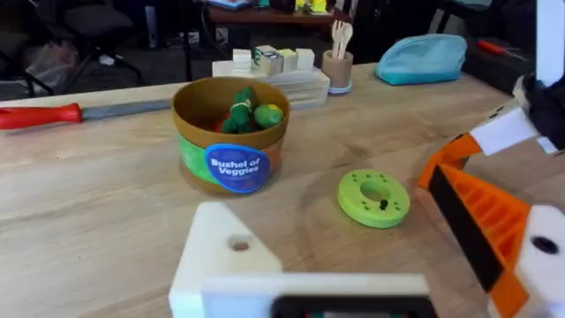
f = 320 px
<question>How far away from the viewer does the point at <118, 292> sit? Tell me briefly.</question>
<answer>Close to 286mm.</answer>
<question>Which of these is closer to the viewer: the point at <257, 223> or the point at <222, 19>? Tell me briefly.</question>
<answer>I'd say the point at <257, 223>.</answer>
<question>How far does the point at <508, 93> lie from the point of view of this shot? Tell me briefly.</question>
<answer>That's 734mm.</answer>
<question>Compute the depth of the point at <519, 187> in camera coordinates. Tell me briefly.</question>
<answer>I'd say 469mm.</answer>
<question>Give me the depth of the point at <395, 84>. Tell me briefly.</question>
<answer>I'd say 707mm.</answer>
